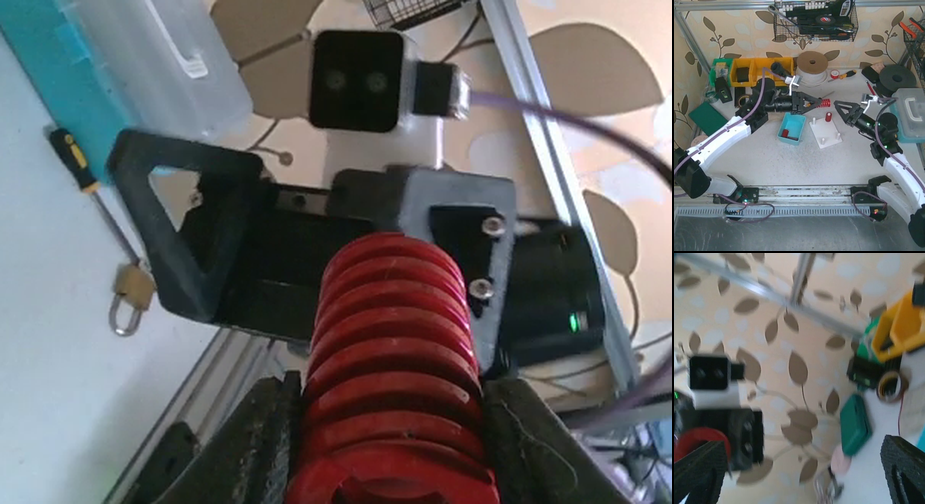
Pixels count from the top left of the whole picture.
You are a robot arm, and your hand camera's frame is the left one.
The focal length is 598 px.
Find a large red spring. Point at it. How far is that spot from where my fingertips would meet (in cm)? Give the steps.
Where the fingertips would meet: pixel (398, 411), depth ≈ 9.5 cm
Large red spring: pixel (393, 410), depth ≈ 8.0 cm
Forward = object depth - fingertip depth = 8.0 - 9.5 = -1.5 cm
Right of the fingertips ≈ -0.1 cm
Down from the fingertips ≈ -0.6 cm
Straight-line distance = √(forward² + right² + down²) = √((-1.5)² + (-0.1)² + (-0.6)²) = 1.6 cm
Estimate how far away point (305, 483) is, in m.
0.08
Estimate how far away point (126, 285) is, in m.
0.55
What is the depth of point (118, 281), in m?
0.55
